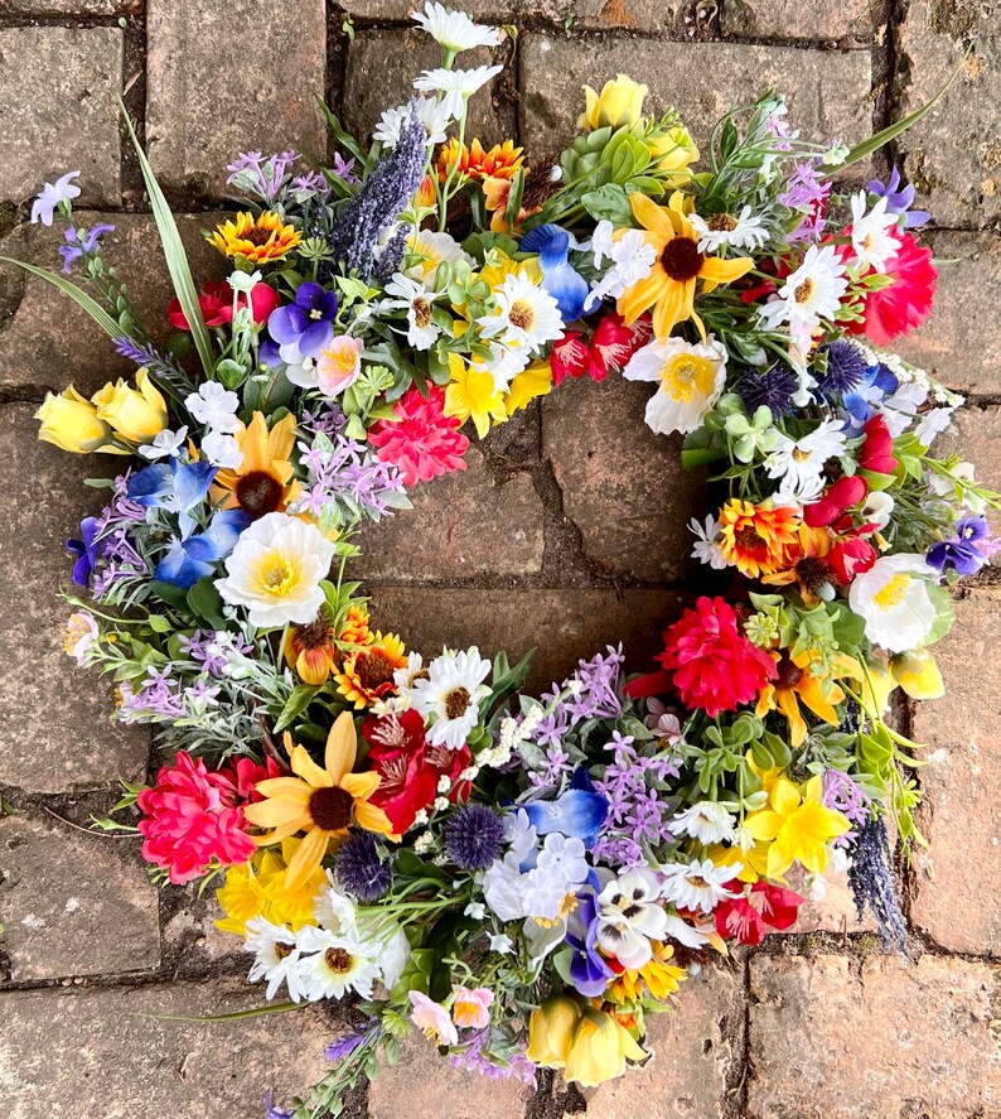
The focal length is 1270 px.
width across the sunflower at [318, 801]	8.5 cm
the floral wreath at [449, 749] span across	48.9 cm
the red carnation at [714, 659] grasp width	5.6 cm
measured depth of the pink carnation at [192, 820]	62.1 cm
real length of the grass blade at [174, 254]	14.7 cm
